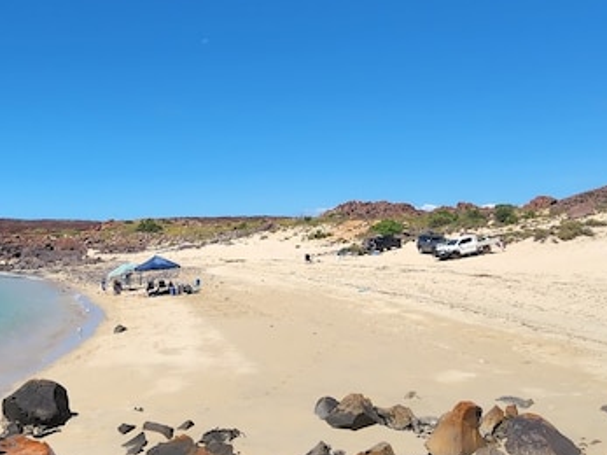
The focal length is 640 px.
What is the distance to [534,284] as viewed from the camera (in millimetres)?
29347

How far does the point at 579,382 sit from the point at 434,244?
1210 inches

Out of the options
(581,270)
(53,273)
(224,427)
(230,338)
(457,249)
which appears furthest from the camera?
(53,273)

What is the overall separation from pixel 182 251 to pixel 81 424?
188 ft

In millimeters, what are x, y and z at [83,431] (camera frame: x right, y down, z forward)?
(-4351, 3979, 12199)

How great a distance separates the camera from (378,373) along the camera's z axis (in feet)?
51.4

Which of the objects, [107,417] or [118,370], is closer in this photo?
[107,417]

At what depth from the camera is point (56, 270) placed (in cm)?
5756

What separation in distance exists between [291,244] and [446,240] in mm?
26564

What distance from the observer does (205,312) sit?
86.2ft

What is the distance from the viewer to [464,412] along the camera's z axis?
1044 cm

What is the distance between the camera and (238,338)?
2034cm

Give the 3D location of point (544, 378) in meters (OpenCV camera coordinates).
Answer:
(4.85, 3.13, 15.07)

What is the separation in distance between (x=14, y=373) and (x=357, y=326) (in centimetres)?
1072

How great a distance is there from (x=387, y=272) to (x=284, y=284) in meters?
5.78

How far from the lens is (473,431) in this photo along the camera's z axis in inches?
406

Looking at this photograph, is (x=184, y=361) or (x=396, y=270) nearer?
(x=184, y=361)

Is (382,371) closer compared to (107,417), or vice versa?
(107,417)

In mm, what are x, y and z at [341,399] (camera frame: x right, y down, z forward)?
(600, 3370, 13323)

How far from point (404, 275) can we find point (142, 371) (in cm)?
1998

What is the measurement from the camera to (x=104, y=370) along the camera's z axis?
56.3ft

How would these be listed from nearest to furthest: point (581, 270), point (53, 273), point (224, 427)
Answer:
point (224, 427), point (581, 270), point (53, 273)

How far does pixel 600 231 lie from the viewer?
1572 inches
